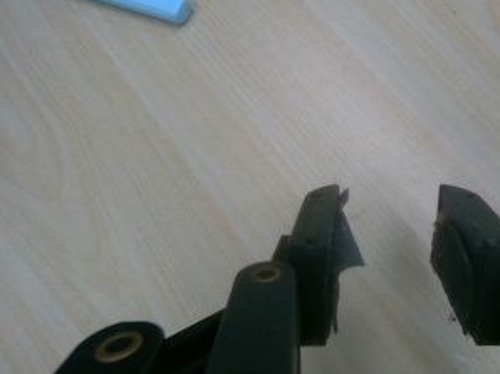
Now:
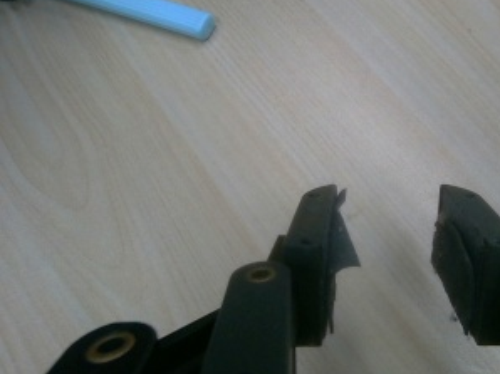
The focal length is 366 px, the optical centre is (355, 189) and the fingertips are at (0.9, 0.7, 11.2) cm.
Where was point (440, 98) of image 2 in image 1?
[425, 82]
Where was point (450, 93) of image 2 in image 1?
[435, 77]
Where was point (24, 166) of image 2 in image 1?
out of view
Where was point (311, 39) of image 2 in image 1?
[291, 22]
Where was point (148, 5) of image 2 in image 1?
out of view
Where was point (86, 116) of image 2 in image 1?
[57, 103]
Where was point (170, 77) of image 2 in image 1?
[146, 64]
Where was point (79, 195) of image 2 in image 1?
[51, 185]
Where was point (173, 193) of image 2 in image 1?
[150, 183]
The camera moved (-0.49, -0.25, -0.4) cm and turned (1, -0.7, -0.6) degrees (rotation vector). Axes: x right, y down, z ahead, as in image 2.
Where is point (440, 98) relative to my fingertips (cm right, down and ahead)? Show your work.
Same point in image 1: (425, 82)
Lens distortion: small
Corrected for the turn = (425, 82) rotated by (-1, 0.7, 0.6) degrees = (430, 89)
Parallax in x = 430 - 440 = -10 px
Pixels from centre = 430 - 355 = 75 px
Depth = (focal length * move right - pixels from centre * move ahead) / parallax = (366 * (-0.49) - 75 * (-0.4)) / (-10) = (-179.34 - (-30)) / (-10) = -149.34 / (-10) = 14.9 cm
Right of the camera = (x - centre x) * depth / focal length = (440 - 355) * 14.9 / 366 = 3.5 cm
Down from the camera = (y - centre y) * depth / focal length = (98 - 189) * 14.9 / 366 = -3.7 cm
Offset = (right, down, depth) - fingertips = (3.5, -3.7, 14.9) - (0.9, 0.7, 11.2) = (2.6, -4.4, 3.7) cm
Is that point where the fingertips would close? no
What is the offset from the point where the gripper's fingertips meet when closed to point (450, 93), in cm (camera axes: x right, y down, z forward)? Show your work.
Same point in image 1: (435, 77)
Lens distortion: small
Corrected for the turn = (435, 77) rotated by (-1, 0.7, 0.6) degrees = (440, 85)
Parallax in x = 440 - 450 = -10 px
Pixels from centre = 440 - 355 = 85 px
Depth = (focal length * move right - pixels from centre * move ahead) / parallax = (366 * (-0.49) - 85 * (-0.4)) / (-10) = (-179.34 - (-34)) / (-10) = -145.34 / (-10) = 14.5 cm
Right of the camera = (x - centre x) * depth / focal length = (450 - 355) * 14.5 / 366 = 3.8 cm
Down from the camera = (y - centre y) * depth / focal length = (93 - 189) * 14.5 / 366 = -3.8 cm
Offset = (right, down, depth) - fingertips = (3.8, -3.8, 14.5) - (0.9, 0.7, 11.2) = (2.9, -4.5, 3.3) cm
Is that point where the fingertips would close? no
